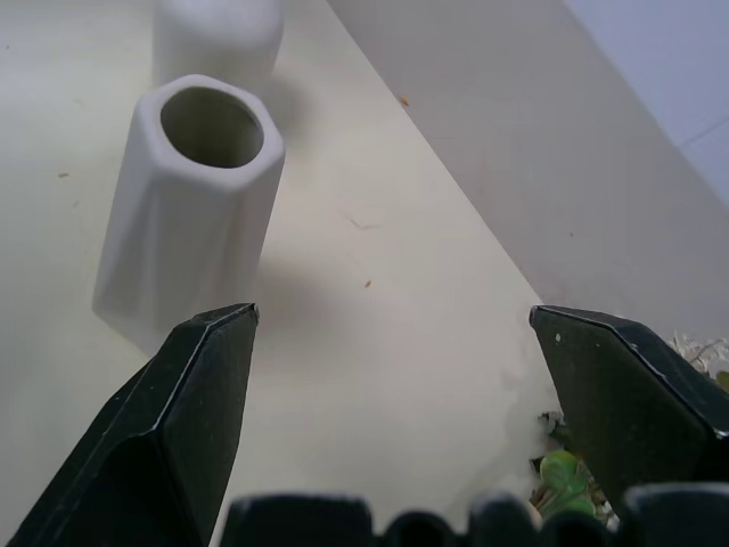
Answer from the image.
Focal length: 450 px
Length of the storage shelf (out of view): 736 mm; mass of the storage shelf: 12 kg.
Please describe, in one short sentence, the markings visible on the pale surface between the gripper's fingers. The pale surface bears a few small brownish specks and faint scuffs.
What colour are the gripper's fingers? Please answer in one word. Black
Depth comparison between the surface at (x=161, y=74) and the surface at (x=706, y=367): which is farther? The surface at (x=706, y=367)
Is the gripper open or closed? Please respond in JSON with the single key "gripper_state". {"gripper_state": "open"}
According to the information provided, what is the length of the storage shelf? 736 mm
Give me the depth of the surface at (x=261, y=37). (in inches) 10 inches
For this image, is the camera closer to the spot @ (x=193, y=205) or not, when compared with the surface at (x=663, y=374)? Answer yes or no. No
